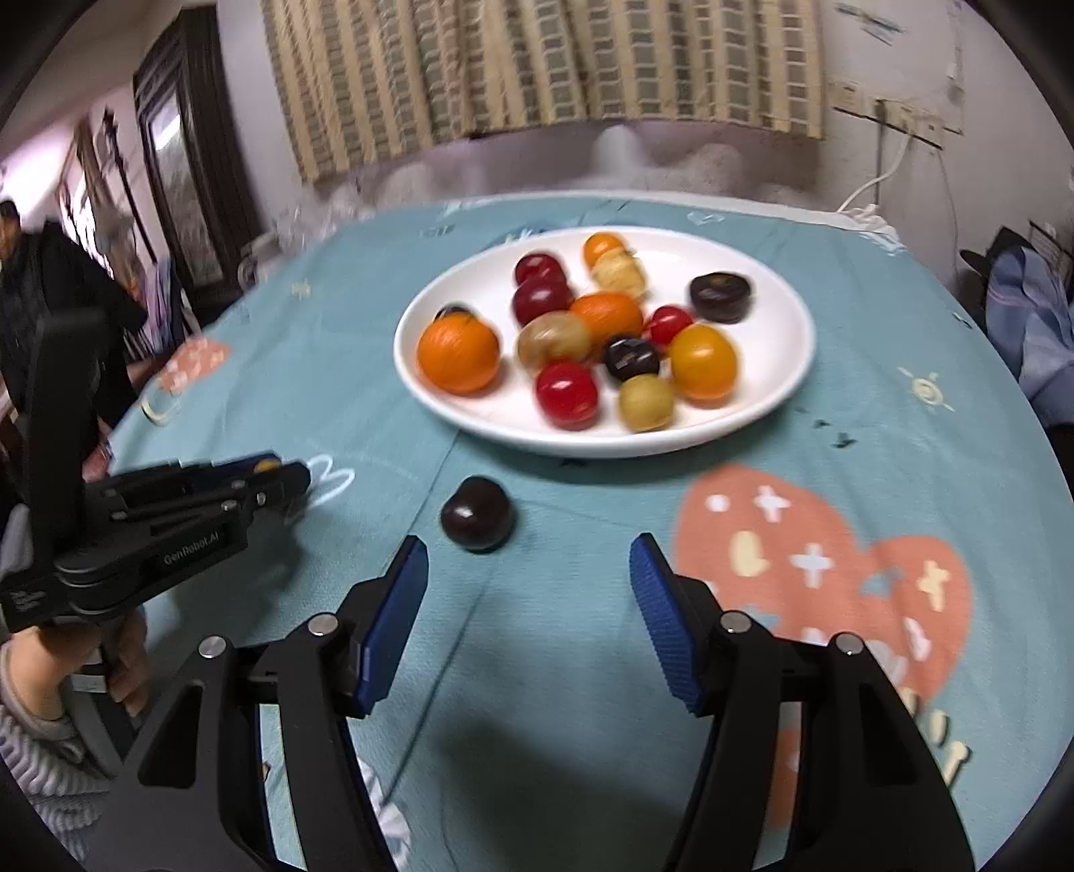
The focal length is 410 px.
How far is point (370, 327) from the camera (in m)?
0.324
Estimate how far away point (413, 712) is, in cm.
12.0
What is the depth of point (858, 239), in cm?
31.5
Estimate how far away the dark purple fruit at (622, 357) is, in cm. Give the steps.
True span ≈ 2.7 cm
Endpoints: (604, 362), (657, 350)
Span in pixels = √((657 − 604)² + (362 − 350)²) = 54 px
Distance = focal length × true span ÷ span in pixels = 410 × 2.7 ÷ 54 = 20.5 cm
